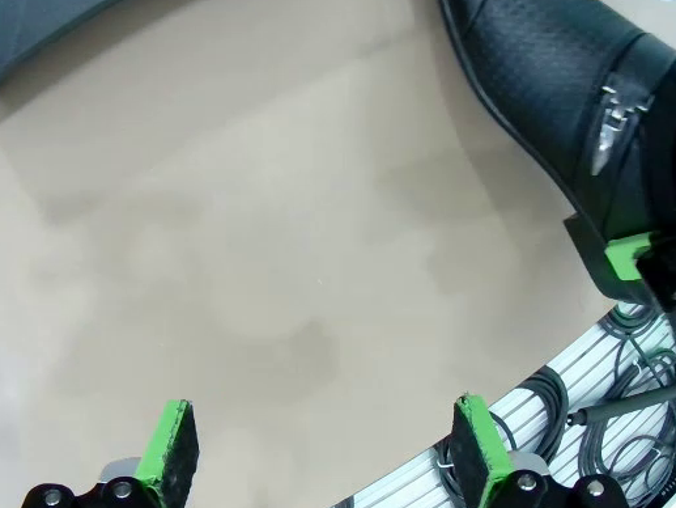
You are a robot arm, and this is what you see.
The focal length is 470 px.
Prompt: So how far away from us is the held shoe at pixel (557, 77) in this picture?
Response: 21 centimetres

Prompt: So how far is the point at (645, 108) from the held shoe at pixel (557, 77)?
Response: 5 centimetres

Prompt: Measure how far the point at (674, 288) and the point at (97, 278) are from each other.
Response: 27 centimetres

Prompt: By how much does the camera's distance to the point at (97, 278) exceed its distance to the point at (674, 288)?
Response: 8 centimetres

